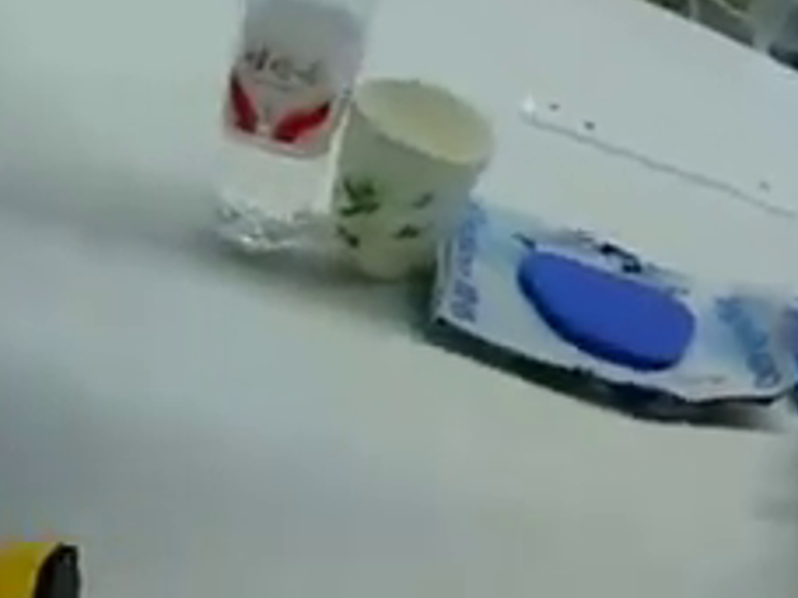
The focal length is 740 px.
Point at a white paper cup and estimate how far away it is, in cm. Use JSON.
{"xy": [414, 145], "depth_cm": 34.6}
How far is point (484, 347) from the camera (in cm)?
35.7
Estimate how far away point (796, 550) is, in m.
0.321
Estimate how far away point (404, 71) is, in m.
0.572
